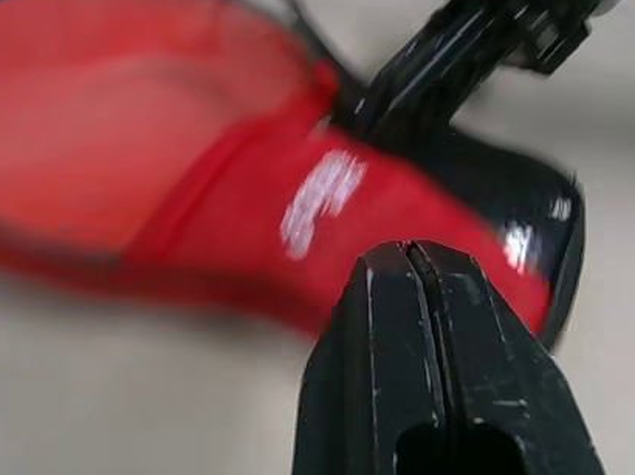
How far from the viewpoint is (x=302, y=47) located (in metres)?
0.246

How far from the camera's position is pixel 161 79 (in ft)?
0.754

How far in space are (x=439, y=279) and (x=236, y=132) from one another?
0.429 ft

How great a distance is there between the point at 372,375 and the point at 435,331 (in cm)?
1.0

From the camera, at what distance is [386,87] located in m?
0.220

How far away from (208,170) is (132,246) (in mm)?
31

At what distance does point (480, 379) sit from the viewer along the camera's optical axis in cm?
6.2

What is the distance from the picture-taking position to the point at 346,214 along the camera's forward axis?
175 millimetres

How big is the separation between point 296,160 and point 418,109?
0.190 feet

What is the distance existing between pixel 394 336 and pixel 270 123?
0.461 feet

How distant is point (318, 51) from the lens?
0.812ft

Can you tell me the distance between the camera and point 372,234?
172 mm

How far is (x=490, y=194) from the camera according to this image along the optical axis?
0.199m

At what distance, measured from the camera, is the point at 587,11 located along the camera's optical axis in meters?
0.201

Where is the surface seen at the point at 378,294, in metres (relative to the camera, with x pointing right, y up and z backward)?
(0.007, -0.007, -0.072)

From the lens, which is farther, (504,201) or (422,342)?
(504,201)

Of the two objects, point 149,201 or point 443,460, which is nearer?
point 443,460

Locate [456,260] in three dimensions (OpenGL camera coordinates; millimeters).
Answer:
(18, -3, -80)

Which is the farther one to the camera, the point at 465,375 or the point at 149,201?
the point at 149,201

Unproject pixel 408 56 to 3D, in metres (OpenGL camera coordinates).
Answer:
(0.034, 0.067, -0.221)

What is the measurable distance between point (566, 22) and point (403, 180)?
0.087m
